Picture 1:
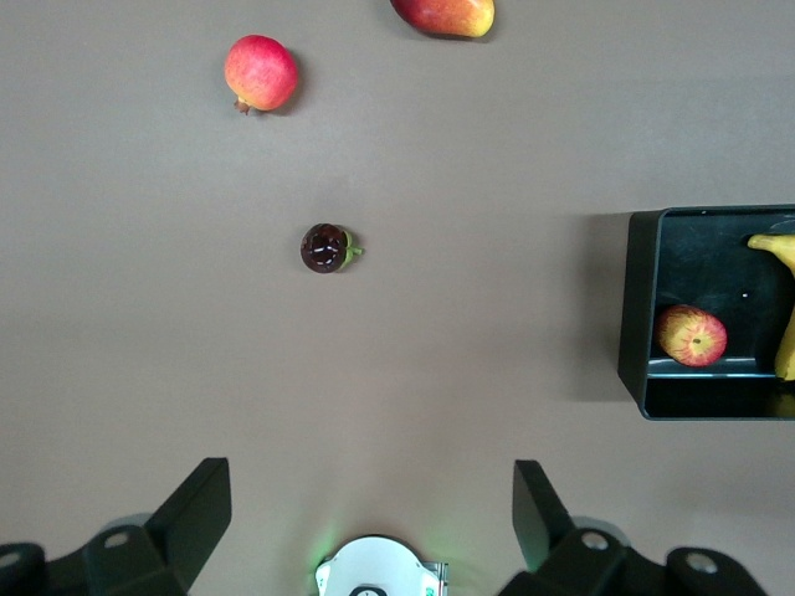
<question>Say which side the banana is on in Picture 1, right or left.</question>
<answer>Right.</answer>
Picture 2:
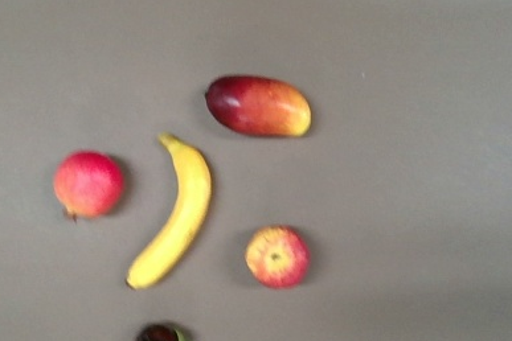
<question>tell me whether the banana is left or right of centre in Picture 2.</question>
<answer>Left.</answer>
